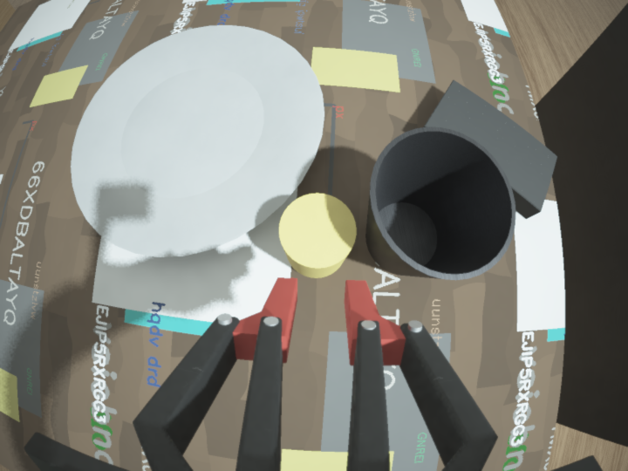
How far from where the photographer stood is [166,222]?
249mm

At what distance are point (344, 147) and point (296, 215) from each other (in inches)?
4.16

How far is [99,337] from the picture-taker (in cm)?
23.5

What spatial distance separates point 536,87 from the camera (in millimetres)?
1418

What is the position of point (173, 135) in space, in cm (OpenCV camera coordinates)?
(-13.2, -9.4, 27.6)

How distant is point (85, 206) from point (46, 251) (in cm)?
7.7

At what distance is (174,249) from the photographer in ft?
0.777

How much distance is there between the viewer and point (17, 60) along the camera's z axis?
323 mm

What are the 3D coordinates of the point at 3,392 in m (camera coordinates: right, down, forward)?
(-0.345, 0.174, 0.213)

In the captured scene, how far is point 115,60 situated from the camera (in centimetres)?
30.8

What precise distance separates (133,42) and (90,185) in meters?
0.206

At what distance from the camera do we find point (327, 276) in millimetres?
252

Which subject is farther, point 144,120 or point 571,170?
point 571,170

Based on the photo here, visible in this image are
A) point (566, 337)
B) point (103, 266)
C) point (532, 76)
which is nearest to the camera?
point (103, 266)

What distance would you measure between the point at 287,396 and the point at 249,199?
15.7 centimetres

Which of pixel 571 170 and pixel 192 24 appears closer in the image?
pixel 192 24

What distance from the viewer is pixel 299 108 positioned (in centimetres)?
27.2
